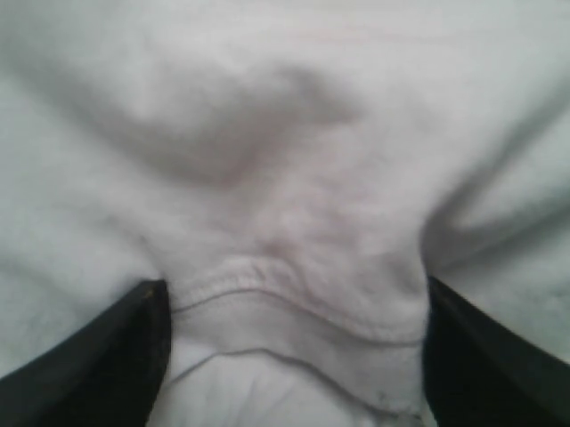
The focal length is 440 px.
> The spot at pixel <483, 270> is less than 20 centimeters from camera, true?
Yes.
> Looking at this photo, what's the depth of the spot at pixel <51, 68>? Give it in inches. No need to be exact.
4 inches.
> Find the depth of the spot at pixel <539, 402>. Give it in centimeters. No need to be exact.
6 centimeters.
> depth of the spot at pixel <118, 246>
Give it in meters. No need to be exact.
0.11 meters.
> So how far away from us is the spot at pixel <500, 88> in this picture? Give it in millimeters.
97 millimeters.
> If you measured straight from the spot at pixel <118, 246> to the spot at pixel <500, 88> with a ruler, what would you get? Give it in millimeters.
97 millimeters.
